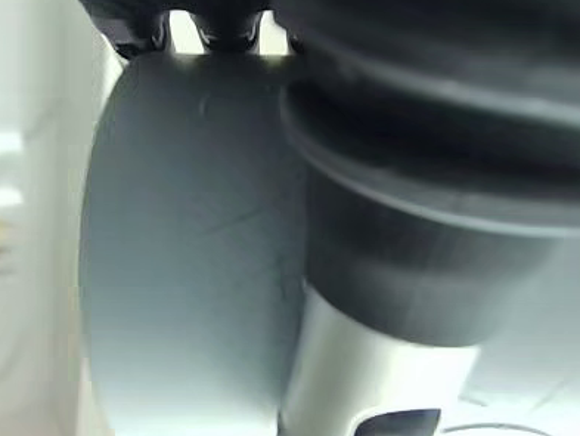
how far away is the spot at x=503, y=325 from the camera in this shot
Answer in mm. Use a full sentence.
The range from the camera to the spot at x=503, y=325 is 86 mm.

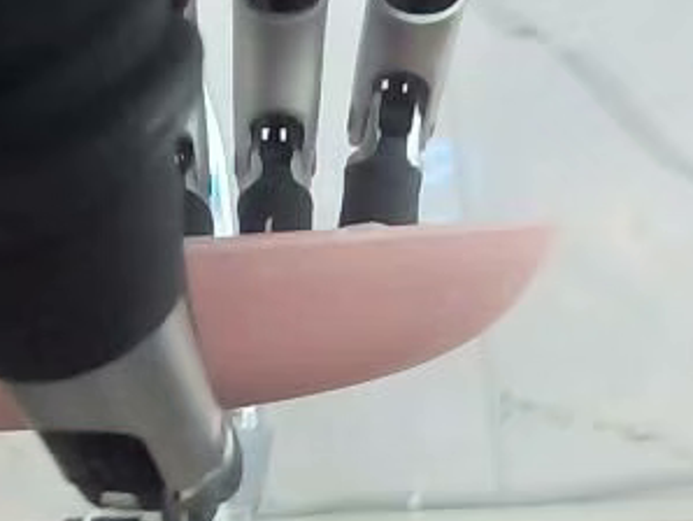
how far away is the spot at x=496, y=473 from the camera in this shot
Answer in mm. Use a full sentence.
The range from the camera to the spot at x=496, y=473 is 426 mm.

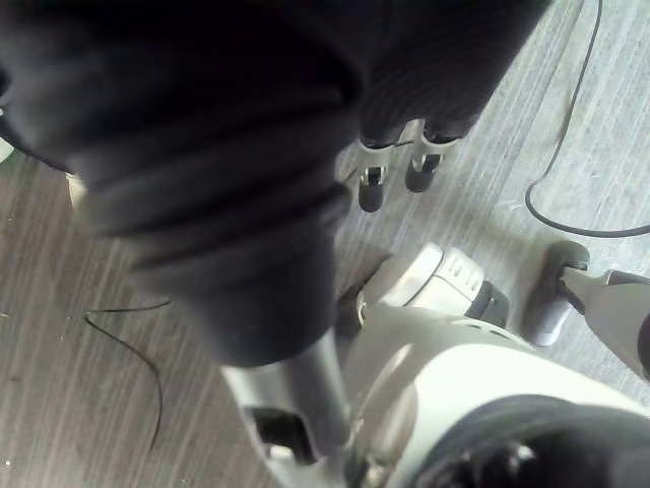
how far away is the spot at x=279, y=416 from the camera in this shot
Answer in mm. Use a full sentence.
The range from the camera to the spot at x=279, y=416 is 71 mm.

